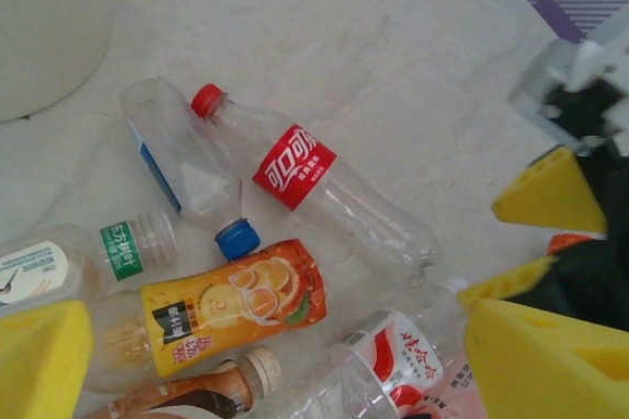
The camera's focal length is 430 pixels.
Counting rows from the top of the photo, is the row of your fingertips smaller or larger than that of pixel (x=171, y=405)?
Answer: smaller
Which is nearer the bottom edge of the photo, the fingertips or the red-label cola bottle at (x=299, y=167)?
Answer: the fingertips
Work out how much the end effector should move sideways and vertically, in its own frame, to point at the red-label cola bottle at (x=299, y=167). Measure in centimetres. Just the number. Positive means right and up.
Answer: (+1.9, -7.9)
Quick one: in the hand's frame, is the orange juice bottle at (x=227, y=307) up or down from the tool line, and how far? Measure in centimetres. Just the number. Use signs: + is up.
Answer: -13.8
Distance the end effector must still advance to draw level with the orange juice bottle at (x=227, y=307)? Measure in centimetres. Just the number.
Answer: 14.3
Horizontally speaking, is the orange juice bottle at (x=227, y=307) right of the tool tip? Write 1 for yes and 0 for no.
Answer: 0
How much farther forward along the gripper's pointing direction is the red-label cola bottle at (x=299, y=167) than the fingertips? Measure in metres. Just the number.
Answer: 0.233
